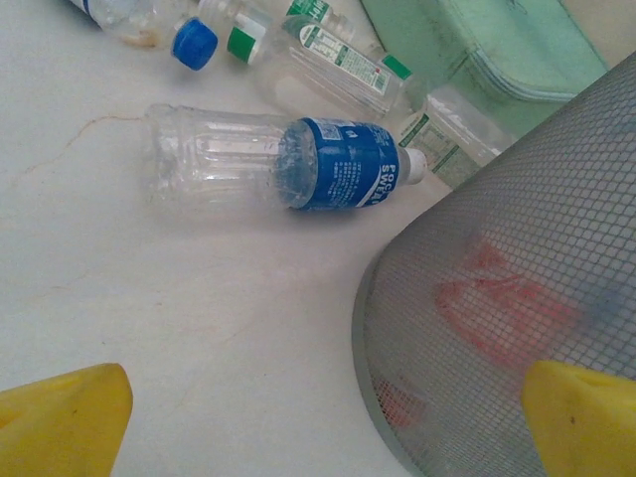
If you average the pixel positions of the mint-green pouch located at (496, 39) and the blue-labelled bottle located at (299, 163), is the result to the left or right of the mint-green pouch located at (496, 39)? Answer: Left.
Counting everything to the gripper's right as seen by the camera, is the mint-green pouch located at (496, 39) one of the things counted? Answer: Yes.
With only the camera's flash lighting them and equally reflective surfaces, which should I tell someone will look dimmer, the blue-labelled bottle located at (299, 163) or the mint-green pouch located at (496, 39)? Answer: The mint-green pouch.
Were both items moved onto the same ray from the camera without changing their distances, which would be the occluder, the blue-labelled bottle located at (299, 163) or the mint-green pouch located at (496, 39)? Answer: The blue-labelled bottle.
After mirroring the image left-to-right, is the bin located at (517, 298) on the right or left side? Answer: Left.
